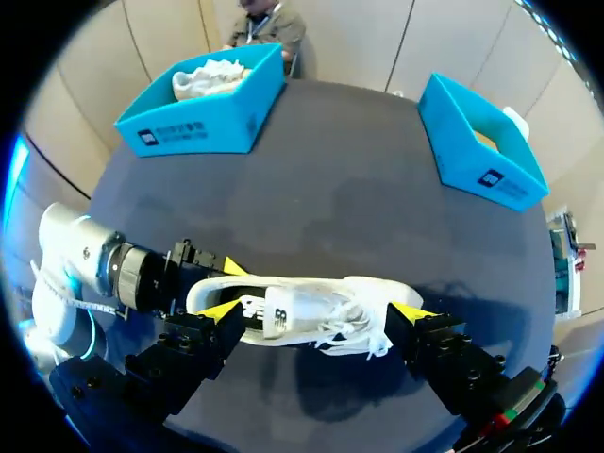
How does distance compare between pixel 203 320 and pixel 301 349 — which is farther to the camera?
pixel 301 349

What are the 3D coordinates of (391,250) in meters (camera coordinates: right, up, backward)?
(0.123, -0.030, -0.306)

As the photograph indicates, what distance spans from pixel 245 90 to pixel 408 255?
39.4 centimetres

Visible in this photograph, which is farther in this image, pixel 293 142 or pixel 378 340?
pixel 293 142

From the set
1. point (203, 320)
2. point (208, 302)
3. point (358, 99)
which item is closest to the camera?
point (203, 320)

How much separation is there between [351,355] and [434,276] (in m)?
0.19

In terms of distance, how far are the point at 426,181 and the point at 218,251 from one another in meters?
0.41

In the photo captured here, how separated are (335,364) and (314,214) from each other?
0.24m

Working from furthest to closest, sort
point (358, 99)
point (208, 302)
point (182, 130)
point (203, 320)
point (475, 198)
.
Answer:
1. point (358, 99)
2. point (475, 198)
3. point (182, 130)
4. point (208, 302)
5. point (203, 320)

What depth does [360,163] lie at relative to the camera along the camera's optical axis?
1.189 feet

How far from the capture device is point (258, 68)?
0.27m

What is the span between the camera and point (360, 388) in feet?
0.75

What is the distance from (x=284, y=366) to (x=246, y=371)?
0.06m

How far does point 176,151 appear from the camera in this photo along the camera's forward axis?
13.80 inches

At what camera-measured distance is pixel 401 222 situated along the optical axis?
0.32 m

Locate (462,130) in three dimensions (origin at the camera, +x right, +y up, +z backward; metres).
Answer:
(0.281, 0.193, -0.265)

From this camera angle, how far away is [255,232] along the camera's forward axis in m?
0.31

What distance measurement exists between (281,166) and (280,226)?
120 mm

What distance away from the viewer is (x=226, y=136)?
315mm

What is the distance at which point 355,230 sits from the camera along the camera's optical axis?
1.032ft

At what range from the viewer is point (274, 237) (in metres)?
0.30

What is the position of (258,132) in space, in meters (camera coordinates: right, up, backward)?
(-0.123, 0.213, -0.377)

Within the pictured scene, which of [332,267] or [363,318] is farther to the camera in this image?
[332,267]
